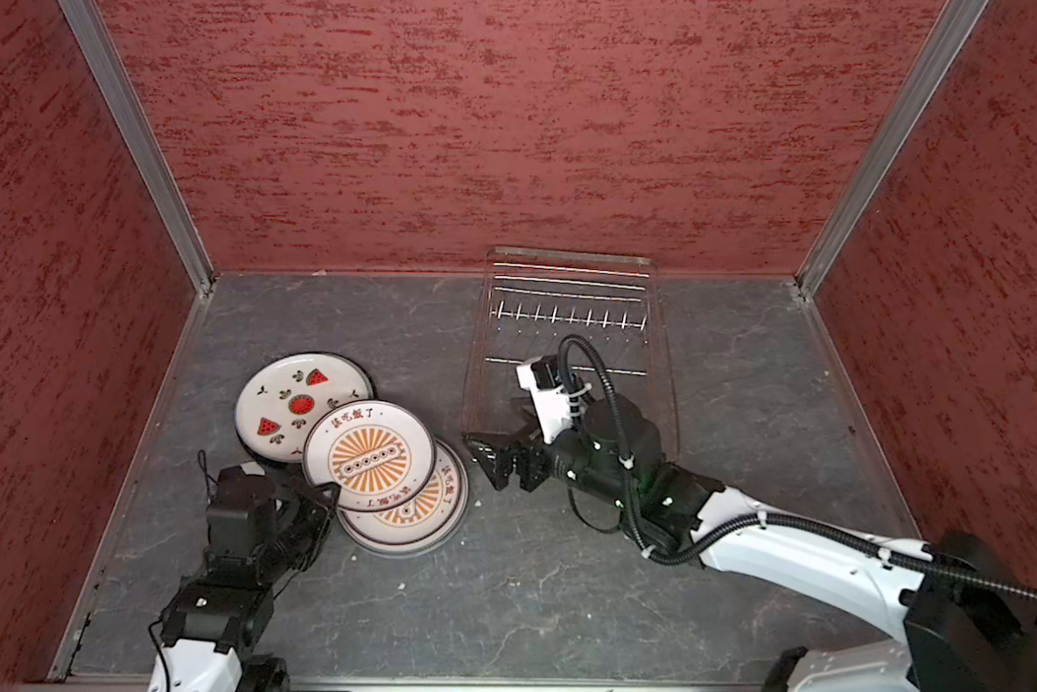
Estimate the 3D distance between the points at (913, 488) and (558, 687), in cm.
64.2
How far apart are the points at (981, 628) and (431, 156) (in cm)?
91.4
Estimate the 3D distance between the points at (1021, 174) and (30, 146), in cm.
125.1
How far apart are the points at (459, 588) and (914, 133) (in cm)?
99.0
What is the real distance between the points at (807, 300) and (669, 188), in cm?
41.6
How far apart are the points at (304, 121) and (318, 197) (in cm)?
15.0
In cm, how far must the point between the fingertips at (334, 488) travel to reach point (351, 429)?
9.5
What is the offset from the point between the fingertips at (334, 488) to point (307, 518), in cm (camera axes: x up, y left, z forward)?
-1.0, 0.8, -10.2
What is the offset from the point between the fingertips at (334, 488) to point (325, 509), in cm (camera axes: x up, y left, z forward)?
0.3, -1.5, -11.3
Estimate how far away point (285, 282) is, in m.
1.24
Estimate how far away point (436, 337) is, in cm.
116.5
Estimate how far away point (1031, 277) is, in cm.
78.3
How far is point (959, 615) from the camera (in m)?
0.43
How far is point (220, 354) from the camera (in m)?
1.13
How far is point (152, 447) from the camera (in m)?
1.04
